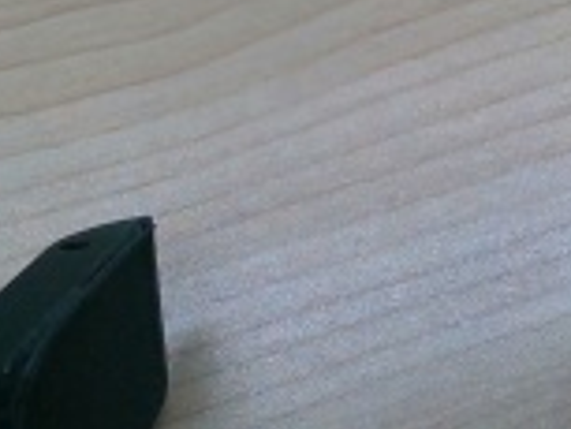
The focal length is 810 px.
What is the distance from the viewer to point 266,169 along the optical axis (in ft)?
0.396

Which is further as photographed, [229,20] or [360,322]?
[229,20]

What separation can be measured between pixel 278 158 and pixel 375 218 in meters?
0.018

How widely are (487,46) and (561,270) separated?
4.1 centimetres

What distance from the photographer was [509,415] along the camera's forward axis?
0.099 metres

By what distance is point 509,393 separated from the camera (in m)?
0.100

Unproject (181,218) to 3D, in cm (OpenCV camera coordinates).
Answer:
(-1.4, 0.1, 11.8)

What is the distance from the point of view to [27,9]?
0.463 ft

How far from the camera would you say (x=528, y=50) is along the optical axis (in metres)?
0.127

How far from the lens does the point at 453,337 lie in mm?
105

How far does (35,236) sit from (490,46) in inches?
2.95

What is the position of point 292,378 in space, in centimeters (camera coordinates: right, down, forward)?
(0.1, 2.1, 10.5)

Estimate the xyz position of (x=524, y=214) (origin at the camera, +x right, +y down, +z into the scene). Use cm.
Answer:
(3.4, 0.0, 11.3)

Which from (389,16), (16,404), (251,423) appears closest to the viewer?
(16,404)

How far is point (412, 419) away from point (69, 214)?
2.24 inches

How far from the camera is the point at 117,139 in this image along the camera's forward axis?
0.126 m

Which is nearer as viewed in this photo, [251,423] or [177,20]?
[251,423]

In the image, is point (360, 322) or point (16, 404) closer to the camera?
point (16, 404)

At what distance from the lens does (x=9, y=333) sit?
69 millimetres

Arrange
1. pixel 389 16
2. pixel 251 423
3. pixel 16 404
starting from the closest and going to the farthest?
pixel 16 404 < pixel 251 423 < pixel 389 16

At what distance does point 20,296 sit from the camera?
2.95 inches
